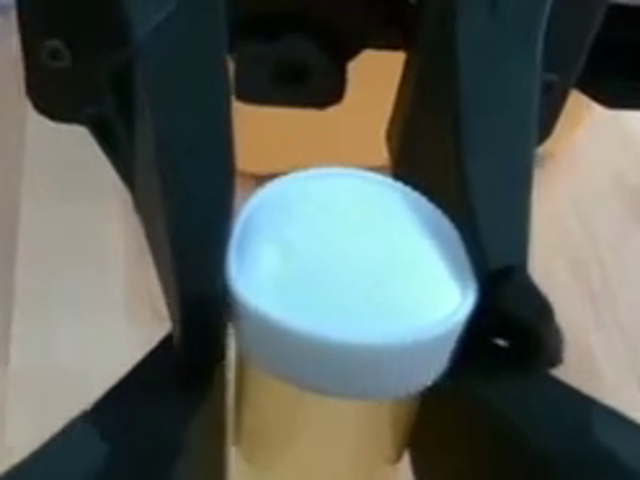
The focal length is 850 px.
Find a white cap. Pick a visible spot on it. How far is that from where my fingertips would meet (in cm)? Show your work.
Where the fingertips would meet: at (334, 347), depth ~ 10.9 cm
White cap: at (349, 272), depth ~ 7.9 cm
Forward = object depth - fingertip depth = 7.9 - 10.9 = -3.0 cm
Right of the fingertips ~ -0.2 cm
Down from the fingertips ~ -1.2 cm
Straight-line distance = sqrt(forward**2 + right**2 + down**2) = sqrt((-3.0)**2 + (-0.2)**2 + (-1.2)**2) = 3.2 cm
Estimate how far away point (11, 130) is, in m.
0.388
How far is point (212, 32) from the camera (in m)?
0.101
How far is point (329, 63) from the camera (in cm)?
16.1
